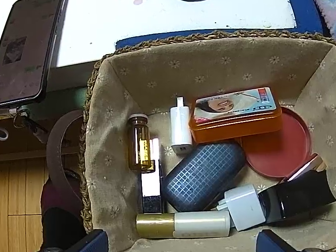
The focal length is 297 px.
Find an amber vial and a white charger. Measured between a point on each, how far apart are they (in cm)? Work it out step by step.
Amber vial: pixel (139, 144), depth ≈ 28.2 cm
White charger: pixel (243, 206), depth ≈ 25.9 cm
Gap across the image ≈ 11.1 cm
Depth gap = 28.2 - 25.9 = 2.3 cm
Total distance = √(gap across the image² + depth gap²) = √(11.1² + 2.3²) = 11.3 cm
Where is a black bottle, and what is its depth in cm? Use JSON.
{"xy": [297, 196], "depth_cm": 23.6}
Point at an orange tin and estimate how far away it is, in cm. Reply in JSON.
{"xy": [235, 115], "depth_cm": 26.0}
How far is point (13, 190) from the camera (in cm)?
56.0
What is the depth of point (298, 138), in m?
0.297
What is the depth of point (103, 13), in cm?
29.4
